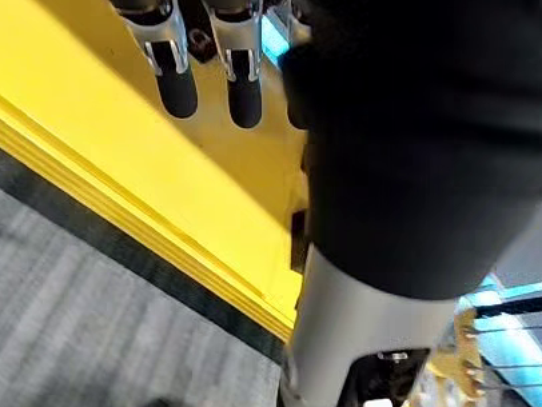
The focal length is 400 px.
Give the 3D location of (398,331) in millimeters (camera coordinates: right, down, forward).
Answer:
(27, 27, 83)

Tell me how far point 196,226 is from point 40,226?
0.815 ft

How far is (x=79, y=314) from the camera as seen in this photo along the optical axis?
0.570 metres

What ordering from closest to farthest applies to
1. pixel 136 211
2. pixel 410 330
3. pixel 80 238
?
pixel 410 330
pixel 136 211
pixel 80 238

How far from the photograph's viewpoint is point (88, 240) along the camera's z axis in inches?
23.81

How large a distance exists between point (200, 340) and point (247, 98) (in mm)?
585

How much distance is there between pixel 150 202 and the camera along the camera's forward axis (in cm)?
43.3

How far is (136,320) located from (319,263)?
1.985 ft

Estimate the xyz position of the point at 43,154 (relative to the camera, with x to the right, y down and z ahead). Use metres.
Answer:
(-0.208, -0.045, 0.383)

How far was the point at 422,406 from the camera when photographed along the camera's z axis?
0.680m

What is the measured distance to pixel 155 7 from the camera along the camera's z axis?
131 mm

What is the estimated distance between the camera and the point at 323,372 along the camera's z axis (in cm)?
9.6

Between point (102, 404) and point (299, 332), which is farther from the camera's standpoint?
point (102, 404)

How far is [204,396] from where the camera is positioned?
664mm

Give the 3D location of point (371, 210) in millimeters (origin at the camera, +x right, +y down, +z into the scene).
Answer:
(17, 1, 67)

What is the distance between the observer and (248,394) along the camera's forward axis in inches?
28.77

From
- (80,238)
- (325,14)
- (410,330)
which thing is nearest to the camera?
(325,14)

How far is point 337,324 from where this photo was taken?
0.283 feet

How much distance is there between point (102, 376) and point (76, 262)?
0.165 metres

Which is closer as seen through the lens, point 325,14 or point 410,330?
point 325,14

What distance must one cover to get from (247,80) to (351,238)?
0.400 ft

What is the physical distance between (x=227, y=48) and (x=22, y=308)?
20.18 inches

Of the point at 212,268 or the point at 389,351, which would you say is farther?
the point at 212,268
